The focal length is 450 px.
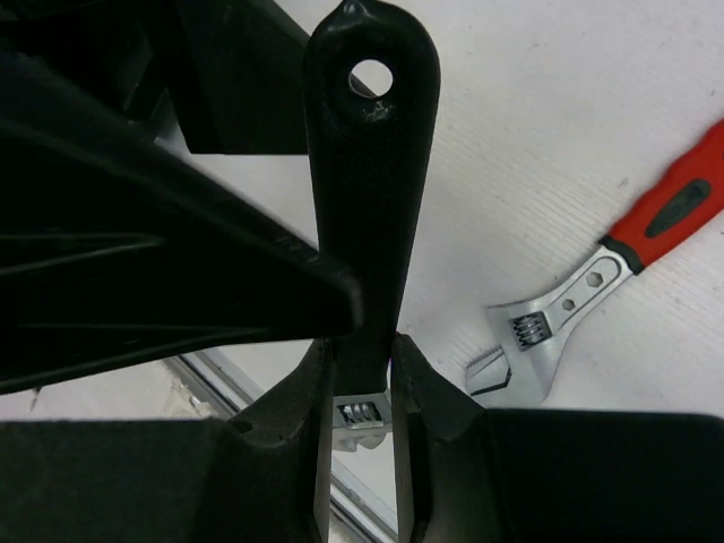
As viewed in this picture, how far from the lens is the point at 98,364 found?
8.6 centimetres

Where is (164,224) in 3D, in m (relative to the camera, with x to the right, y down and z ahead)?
(-0.032, -0.008, 0.070)

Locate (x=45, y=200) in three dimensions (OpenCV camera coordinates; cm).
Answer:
(-5.0, -1.1, 6.8)

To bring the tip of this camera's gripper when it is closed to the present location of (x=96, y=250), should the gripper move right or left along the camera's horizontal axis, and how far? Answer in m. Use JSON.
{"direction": "left", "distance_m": 0.043}

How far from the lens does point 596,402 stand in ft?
0.883

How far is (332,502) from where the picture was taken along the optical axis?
0.093 metres

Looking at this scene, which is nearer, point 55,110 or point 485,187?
point 55,110

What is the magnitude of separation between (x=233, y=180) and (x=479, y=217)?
188 mm

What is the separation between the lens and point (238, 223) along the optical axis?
0.237ft

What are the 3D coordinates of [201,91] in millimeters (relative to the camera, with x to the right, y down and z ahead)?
(-53, -59, 142)

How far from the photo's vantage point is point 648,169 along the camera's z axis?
0.256 m

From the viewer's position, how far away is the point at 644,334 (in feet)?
0.853

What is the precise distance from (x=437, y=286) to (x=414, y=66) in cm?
23.1

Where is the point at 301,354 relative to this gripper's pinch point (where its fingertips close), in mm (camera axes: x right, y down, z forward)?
(-47, 36, 182)

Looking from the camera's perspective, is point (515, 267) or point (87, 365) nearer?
point (87, 365)

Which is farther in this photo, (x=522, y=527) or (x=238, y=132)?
(x=238, y=132)

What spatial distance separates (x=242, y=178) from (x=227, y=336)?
27.7cm

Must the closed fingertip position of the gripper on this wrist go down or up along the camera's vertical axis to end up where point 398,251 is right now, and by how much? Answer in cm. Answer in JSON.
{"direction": "up", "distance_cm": 2.9}

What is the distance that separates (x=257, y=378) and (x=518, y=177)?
0.238 meters

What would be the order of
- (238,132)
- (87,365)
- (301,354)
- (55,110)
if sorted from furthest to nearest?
(301,354)
(238,132)
(87,365)
(55,110)

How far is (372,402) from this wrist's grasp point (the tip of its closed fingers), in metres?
0.028

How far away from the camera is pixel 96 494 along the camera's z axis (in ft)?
0.101

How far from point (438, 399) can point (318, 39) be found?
0.069 meters

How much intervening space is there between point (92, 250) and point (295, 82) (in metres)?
0.085

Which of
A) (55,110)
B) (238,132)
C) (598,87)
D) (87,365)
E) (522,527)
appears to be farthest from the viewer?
(598,87)

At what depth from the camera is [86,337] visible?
0.281 ft

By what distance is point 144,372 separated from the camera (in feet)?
1.218
